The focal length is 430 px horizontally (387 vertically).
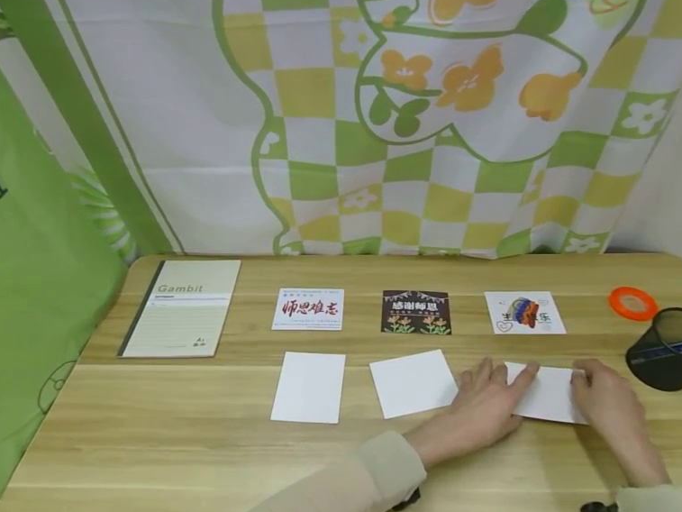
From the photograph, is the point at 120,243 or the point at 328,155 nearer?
the point at 328,155

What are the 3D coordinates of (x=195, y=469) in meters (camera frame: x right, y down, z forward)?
(-0.177, 0.288, 0.554)

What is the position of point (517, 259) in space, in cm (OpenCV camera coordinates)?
(32.6, 0.7, 78.5)

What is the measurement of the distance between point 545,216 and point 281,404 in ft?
1.772

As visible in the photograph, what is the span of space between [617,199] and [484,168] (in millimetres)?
257

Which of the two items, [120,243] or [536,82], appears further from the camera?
[120,243]

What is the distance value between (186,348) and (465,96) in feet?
1.837

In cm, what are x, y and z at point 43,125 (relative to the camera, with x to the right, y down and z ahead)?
(-40.2, -19.6, 60.5)

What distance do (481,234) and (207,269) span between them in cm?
48.2

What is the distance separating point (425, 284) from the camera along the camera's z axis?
0.747m

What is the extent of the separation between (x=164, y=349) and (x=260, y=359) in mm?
148

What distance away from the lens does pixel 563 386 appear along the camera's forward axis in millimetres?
569

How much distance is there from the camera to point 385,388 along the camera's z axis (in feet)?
2.002

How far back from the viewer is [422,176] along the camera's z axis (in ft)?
2.181

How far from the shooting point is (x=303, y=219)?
0.708 metres

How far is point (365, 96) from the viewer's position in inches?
20.80

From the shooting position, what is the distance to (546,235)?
762 millimetres

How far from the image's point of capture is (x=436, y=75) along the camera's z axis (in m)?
0.485

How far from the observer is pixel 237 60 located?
0.510 m

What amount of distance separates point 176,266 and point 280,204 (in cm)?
25.4

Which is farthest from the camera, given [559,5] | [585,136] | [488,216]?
[488,216]

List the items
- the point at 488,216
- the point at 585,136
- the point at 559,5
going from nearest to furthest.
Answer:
the point at 559,5 → the point at 585,136 → the point at 488,216

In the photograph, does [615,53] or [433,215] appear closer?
[615,53]
